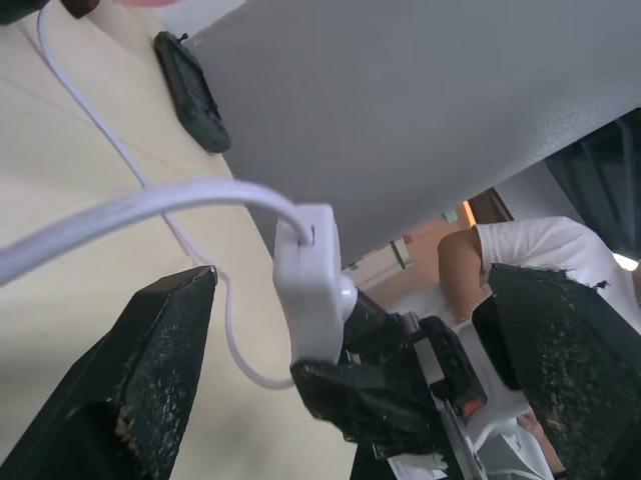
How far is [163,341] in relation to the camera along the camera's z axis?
0.070 m

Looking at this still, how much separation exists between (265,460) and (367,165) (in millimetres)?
632

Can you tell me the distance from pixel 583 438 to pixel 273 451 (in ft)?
0.965

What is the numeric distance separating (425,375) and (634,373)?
117mm

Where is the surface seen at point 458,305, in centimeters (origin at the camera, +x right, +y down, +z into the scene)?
(28.4, 13.2, 81.3)

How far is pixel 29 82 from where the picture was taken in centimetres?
27.2

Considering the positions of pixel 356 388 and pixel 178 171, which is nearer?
pixel 356 388

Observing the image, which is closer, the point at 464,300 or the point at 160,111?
the point at 160,111

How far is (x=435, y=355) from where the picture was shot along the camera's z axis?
0.169 meters

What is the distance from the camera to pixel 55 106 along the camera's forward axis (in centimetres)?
28.7

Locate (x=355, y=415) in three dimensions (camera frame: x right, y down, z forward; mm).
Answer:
(11, 57, 129)

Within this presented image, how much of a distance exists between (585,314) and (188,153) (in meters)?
0.500

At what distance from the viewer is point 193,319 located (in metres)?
0.085

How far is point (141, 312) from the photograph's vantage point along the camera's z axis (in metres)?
0.070

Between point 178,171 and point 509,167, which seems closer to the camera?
point 178,171

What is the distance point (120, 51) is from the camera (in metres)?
0.450

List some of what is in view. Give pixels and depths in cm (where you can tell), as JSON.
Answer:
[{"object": "person", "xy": [521, 260]}, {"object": "switch", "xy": [311, 284], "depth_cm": 9.0}]

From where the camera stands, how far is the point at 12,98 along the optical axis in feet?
0.816
